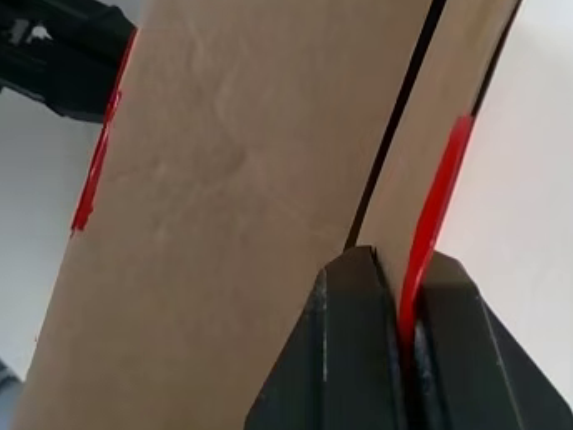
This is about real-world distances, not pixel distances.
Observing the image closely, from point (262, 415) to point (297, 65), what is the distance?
0.072 meters

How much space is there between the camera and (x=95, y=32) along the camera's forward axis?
0.191m

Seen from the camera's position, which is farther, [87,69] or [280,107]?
[87,69]

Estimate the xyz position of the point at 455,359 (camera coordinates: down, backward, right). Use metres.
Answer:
(0.014, -0.063, 0.017)

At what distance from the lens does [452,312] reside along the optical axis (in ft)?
0.222

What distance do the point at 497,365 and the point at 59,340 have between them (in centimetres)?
8.6

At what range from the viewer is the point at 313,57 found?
11.8 centimetres

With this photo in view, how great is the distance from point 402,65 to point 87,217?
6.5 cm

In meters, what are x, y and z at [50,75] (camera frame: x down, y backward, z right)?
(-0.041, -0.198, -0.068)

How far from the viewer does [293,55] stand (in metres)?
0.119

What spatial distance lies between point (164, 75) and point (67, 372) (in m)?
0.056

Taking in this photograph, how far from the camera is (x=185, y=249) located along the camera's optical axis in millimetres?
120

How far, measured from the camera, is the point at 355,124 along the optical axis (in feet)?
0.374

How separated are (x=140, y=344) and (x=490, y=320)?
0.233 feet

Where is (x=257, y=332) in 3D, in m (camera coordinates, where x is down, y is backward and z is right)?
(0.020, -0.115, -0.005)

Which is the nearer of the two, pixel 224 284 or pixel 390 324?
pixel 390 324

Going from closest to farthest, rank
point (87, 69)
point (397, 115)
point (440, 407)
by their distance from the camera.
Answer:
point (440, 407)
point (397, 115)
point (87, 69)

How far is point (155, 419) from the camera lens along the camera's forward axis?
0.381 feet

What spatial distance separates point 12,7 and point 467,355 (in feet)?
0.587

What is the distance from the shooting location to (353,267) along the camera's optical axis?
0.256ft

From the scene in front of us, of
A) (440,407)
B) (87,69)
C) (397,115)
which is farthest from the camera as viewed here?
(87,69)

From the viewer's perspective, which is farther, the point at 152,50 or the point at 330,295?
the point at 152,50

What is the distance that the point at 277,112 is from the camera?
118 millimetres
